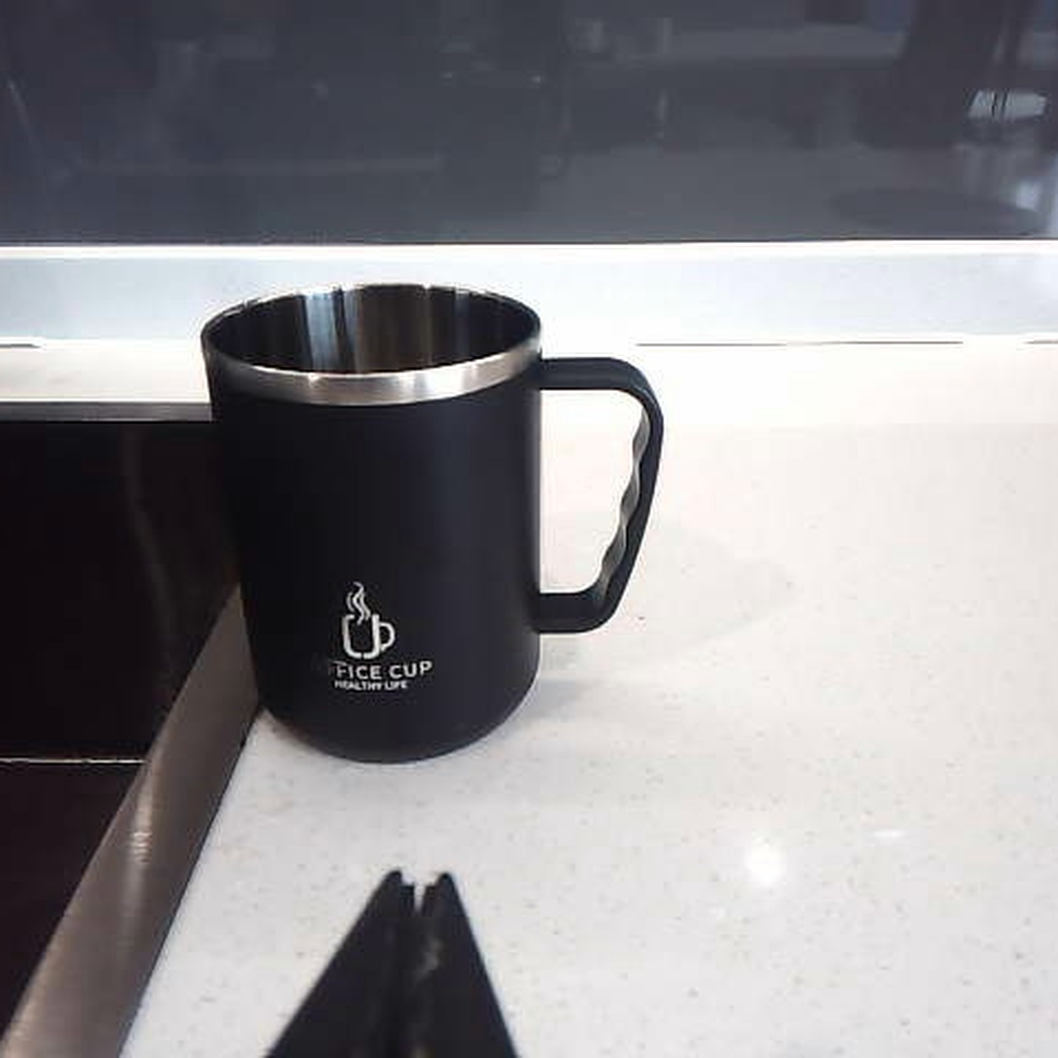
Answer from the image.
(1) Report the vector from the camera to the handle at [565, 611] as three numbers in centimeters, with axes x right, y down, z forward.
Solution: (1.3, 2.4, 28.1)
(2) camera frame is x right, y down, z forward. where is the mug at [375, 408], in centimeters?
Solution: (-3.1, -2.5, 21.7)
